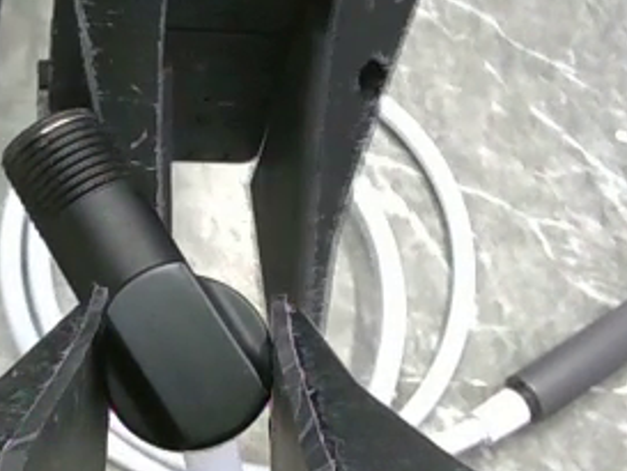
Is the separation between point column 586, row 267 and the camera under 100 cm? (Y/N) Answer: Y
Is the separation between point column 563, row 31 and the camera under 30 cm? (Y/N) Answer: N
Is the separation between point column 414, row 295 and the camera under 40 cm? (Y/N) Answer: N
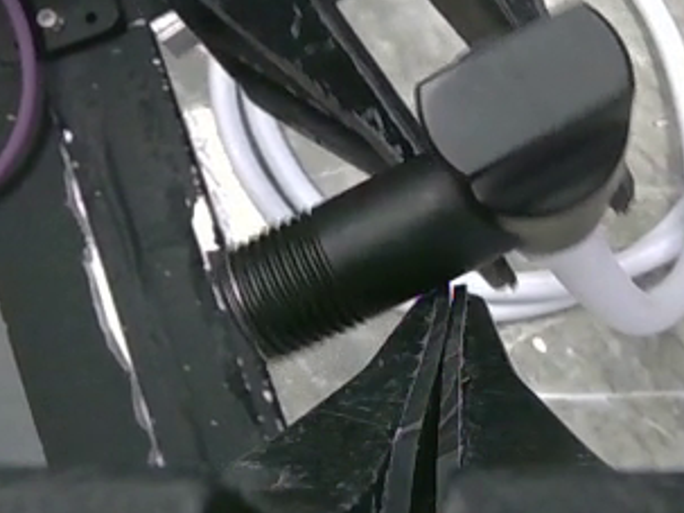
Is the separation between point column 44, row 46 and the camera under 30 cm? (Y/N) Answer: N
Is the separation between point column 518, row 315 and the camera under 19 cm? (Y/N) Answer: N
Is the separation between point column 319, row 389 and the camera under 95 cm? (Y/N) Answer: Y
